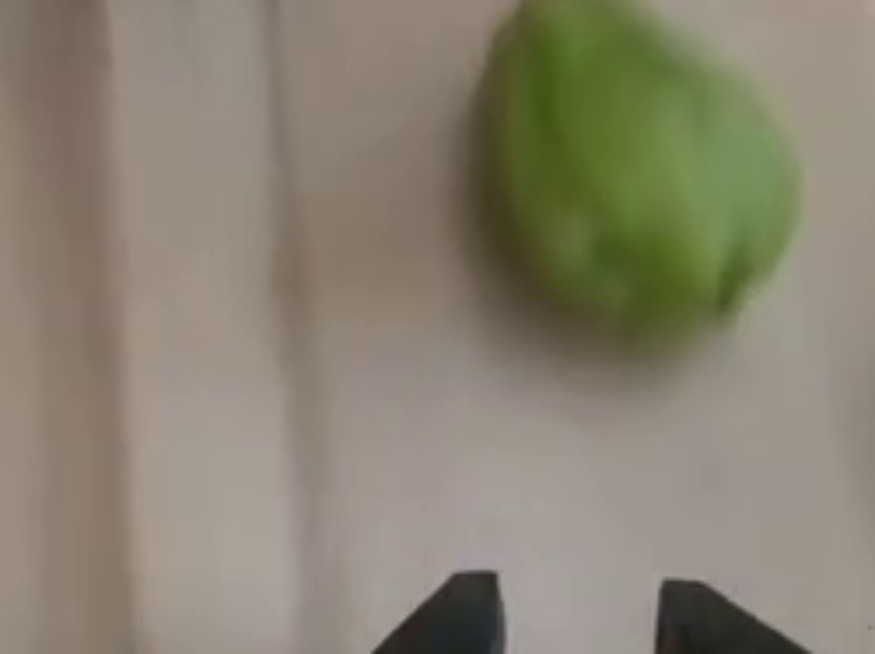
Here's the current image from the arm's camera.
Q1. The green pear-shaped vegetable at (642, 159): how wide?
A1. 0.088 m.

